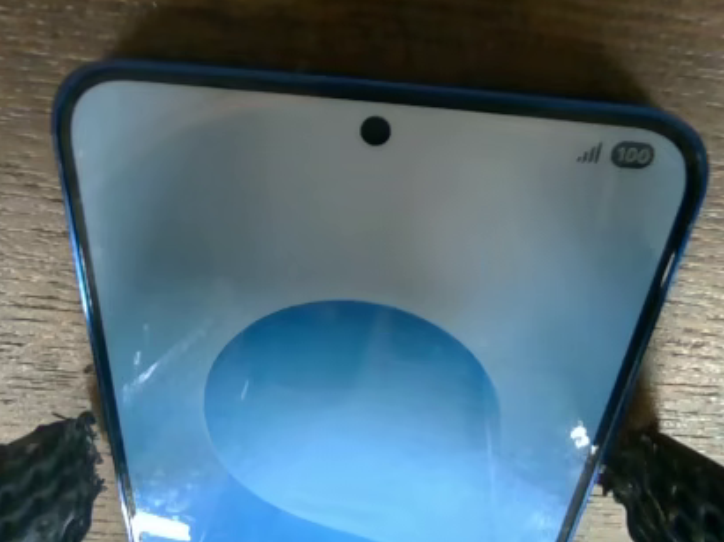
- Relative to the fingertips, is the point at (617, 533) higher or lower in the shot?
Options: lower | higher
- lower
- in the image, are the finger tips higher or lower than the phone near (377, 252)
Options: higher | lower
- lower
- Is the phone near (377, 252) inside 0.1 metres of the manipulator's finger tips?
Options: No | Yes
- Yes
